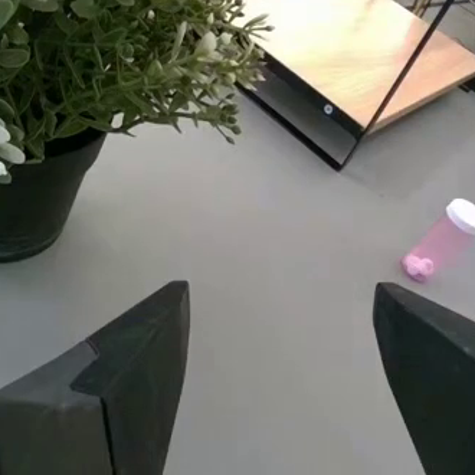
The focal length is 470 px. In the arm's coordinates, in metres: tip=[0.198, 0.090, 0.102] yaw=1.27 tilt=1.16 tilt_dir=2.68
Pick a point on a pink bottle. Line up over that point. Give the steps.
Pink bottle: pixel (444, 239)
Where the gripper would land: (160, 471)
Offset right in the image ≈ 0.162 m
Offset up in the image ≈ 0.145 m
Image right, in the arm's axes = (cos(yaw), sin(yaw)) = (cos(1.27), sin(1.27)) = (0.296, 0.955)
Image up, in the arm's axes = (-sin(yaw), cos(yaw)) = (-0.955, 0.296)
Move = offset right × image right + offset up × image up = 0.162 × (0.296, 0.955) + 0.145 × (-0.955, 0.296) = (-0.091, 0.198) m
Target = tip + move = (0.198, 0.090) + (-0.091, 0.198) = (0.107, 0.288) m
Distance to move = √((-0.091)² + 0.198²) = 0.218 m
Lined up before moving (within 0.02 m)? 0.218 ≥ 0.02, so no
